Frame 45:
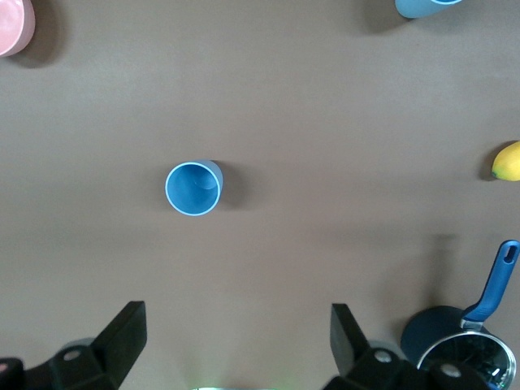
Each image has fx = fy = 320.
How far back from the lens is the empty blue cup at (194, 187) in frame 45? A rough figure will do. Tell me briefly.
About 535 mm from the camera.
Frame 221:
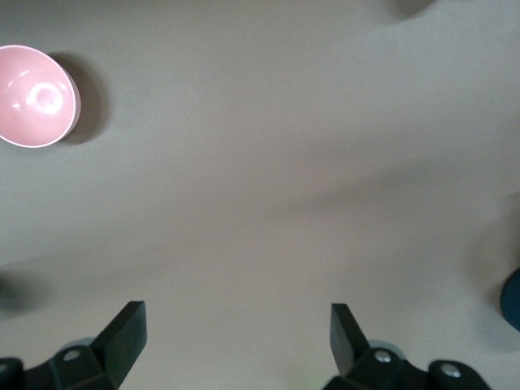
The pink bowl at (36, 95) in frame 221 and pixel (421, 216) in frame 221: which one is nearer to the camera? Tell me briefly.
The pink bowl at (36, 95) in frame 221, by the look of it.
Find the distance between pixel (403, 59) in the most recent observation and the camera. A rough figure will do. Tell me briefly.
It's roughly 498 mm from the lens.
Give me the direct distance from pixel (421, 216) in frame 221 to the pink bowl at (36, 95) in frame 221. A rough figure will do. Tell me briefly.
Around 665 mm, point to point.
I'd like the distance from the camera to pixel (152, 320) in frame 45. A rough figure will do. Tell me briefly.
630 mm.
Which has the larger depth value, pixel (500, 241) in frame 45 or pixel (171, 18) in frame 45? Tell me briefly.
I'd go with pixel (500, 241) in frame 45.
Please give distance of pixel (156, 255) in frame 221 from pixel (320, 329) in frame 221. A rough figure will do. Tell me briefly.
It comes to 344 mm.
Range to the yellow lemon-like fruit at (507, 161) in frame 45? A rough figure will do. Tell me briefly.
492 mm, roughly.
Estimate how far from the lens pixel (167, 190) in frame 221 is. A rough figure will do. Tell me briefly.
529 mm, roughly.
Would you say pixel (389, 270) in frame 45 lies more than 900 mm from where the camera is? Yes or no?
no
